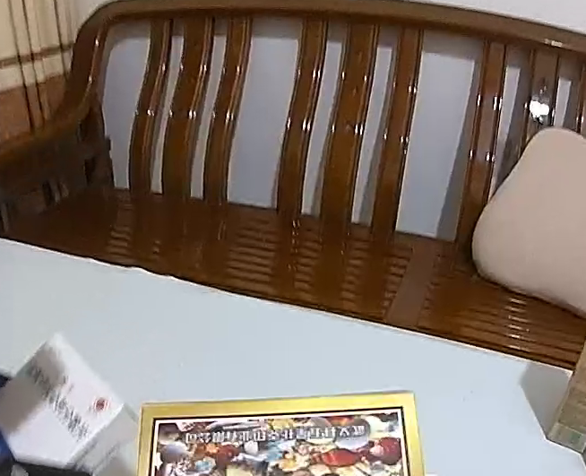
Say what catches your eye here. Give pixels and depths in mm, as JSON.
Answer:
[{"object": "medicine box", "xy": [71, 398], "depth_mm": 205}]

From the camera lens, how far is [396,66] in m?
1.34

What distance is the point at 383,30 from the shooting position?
1.35m

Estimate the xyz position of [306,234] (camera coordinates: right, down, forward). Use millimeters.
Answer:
(34, -9, 1365)

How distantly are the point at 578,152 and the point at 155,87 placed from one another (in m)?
1.15

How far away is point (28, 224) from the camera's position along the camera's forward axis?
143.3cm

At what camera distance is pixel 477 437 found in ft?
1.42

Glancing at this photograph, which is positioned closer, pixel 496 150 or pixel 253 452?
pixel 253 452

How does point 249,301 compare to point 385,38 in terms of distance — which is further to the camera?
point 385,38

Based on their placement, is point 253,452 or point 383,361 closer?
point 253,452

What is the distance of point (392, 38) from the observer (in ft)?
4.42

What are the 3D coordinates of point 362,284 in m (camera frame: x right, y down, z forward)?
(0.145, 0.096, 1.151)

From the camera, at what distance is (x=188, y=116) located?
1533mm

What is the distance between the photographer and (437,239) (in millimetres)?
1360

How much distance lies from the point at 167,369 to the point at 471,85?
1.13m

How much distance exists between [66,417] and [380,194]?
1.22 metres

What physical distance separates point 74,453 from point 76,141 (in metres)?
1.51

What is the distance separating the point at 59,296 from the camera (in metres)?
0.62
